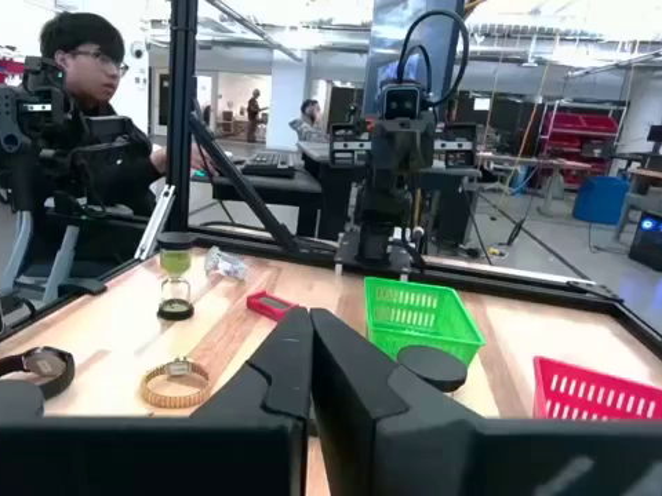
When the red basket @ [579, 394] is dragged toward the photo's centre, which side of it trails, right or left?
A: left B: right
B

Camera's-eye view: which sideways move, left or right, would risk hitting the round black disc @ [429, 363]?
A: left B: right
B

